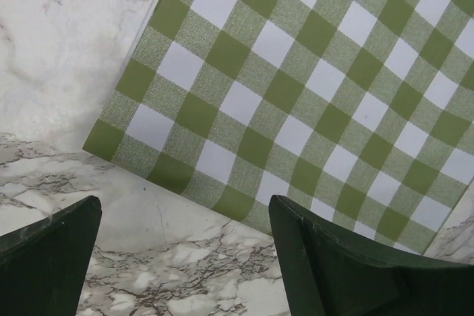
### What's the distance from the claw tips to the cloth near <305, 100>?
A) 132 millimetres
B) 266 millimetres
A) 132 millimetres

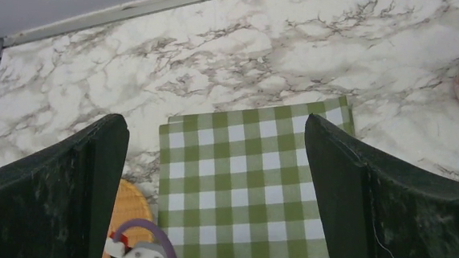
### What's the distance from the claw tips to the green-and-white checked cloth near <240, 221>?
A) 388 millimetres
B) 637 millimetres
A) 388 millimetres

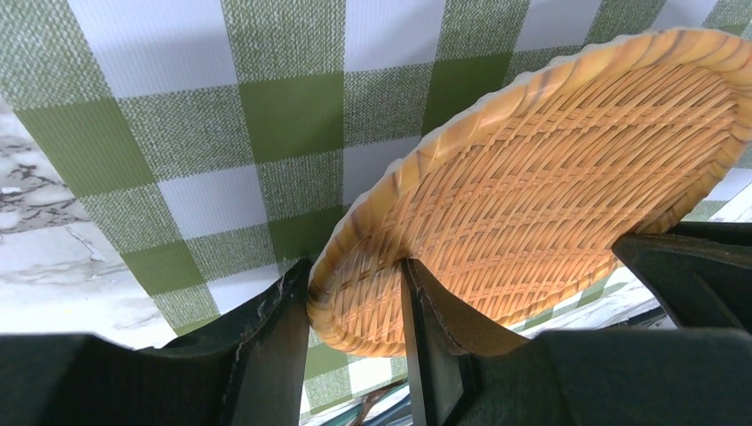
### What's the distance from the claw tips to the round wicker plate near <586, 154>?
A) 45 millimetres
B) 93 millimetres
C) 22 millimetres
B) 93 millimetres

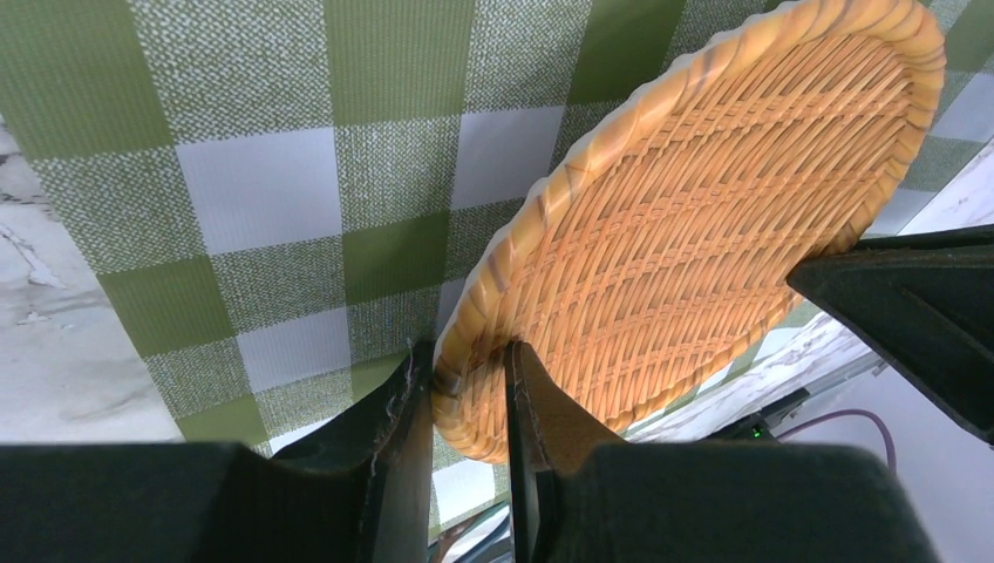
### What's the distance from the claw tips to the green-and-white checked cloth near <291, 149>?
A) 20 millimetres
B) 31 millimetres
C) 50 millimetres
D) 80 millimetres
D) 80 millimetres

